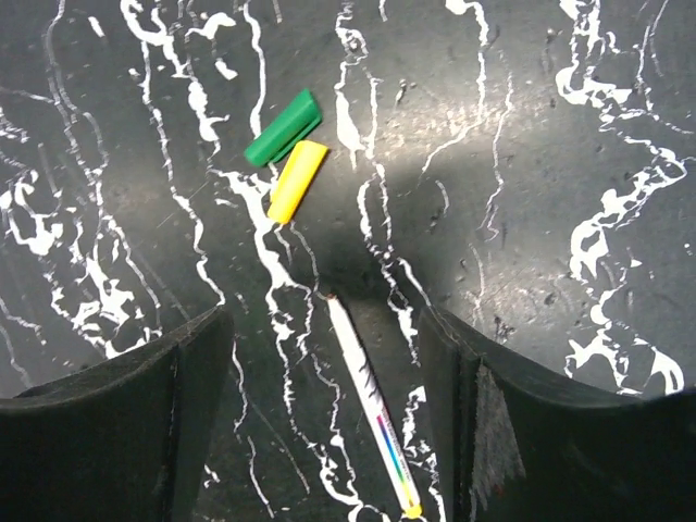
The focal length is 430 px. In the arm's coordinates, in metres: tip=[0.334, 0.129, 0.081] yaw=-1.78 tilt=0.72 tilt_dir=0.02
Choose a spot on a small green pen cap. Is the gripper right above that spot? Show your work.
Small green pen cap: pixel (300, 116)
Going straight down, the gripper lands at: (355, 274)
Gap right in the picture ≈ -0.024 m
Gap up in the picture ≈ 0.074 m
Picture right, in the arm's axes = (cos(yaw), sin(yaw)) = (cos(-1.78), sin(-1.78)) = (-0.208, -0.978)
Picture up, in the arm's axes = (-sin(yaw), cos(yaw)) = (0.978, -0.208)
Move = gap right × picture right + gap up × picture up = -0.024 × (-0.208, -0.978) + 0.074 × (0.978, -0.208) = (0.077, 0.008) m
Target = tip + move = (0.334, 0.129) + (0.077, 0.008) = (0.411, 0.137) m
Distance to move = √(0.077² + 0.008²) = 0.077 m
Lined up (within 0.02 m)? 0.077 ≥ 0.02, so no
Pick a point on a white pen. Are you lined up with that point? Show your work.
White pen: pixel (353, 353)
Going straight down, the gripper lands at: (355, 274)
Gap right in the picture ≈ 0.000 m
Gap up in the picture ≈ -0.042 m
Picture right, in the arm's axes = (cos(yaw), sin(yaw)) = (cos(-1.78), sin(-1.78)) = (-0.208, -0.978)
Picture up, in the arm's axes = (-sin(yaw), cos(yaw)) = (0.978, -0.208)
Move = gap right × picture right + gap up × picture up = 0.000 × (-0.208, -0.978) + (-0.042) × (0.978, -0.208) = (-0.041, 0.009) m
Target = tip + move = (0.334, 0.129) + (-0.041, 0.009) = (0.293, 0.138) m
Distance to move = √((-0.041)² + 0.009²) = 0.042 m
Lined up (within 0.02 m)? 0.042 ≥ 0.02, so no
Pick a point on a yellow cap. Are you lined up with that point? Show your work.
Yellow cap: pixel (308, 154)
Going straight down, the gripper lands at: (355, 274)
Gap right in the picture ≈ -0.020 m
Gap up in the picture ≈ 0.057 m
Picture right, in the arm's axes = (cos(yaw), sin(yaw)) = (cos(-1.78), sin(-1.78)) = (-0.208, -0.978)
Picture up, in the arm's axes = (-sin(yaw), cos(yaw)) = (0.978, -0.208)
Move = gap right × picture right + gap up × picture up = -0.020 × (-0.208, -0.978) + 0.057 × (0.978, -0.208) = (0.060, 0.008) m
Target = tip + move = (0.334, 0.129) + (0.060, 0.008) = (0.394, 0.137) m
Distance to move = √(0.060² + 0.008²) = 0.061 m
Lined up (within 0.02 m)? 0.061 ≥ 0.02, so no
